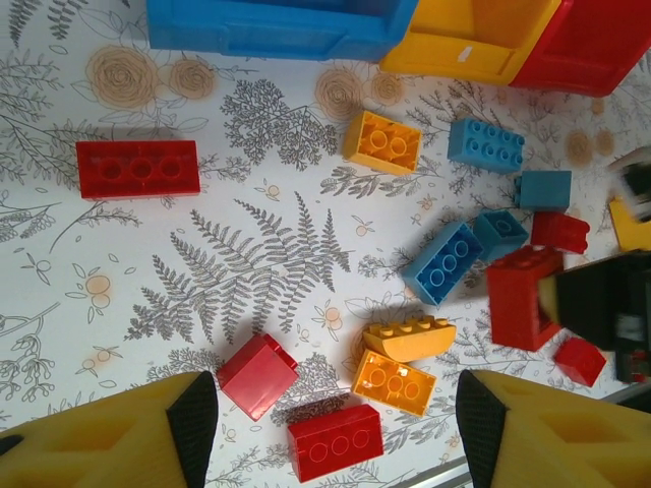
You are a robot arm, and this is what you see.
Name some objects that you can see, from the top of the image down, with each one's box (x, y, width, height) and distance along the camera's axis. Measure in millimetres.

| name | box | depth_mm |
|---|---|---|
| blue toy brick | [146, 0, 272, 62] | 234 |
| yellow plastic bin | [380, 0, 180, 85] | 334 |
| red plastic bin | [511, 0, 140, 97] | 376 |
| yellow toy brick | [343, 111, 78, 64] | 283 |
| blue toy brick | [448, 119, 77, 55] | 318 |
| blue toy brick | [515, 171, 57, 41] | 345 |
| blue toy brick | [473, 210, 56, 53] | 328 |
| blue toy brick | [402, 222, 81, 84] | 304 |
| yellow toy brick | [363, 316, 93, 47] | 283 |
| yellow toy brick | [351, 350, 85, 67] | 294 |

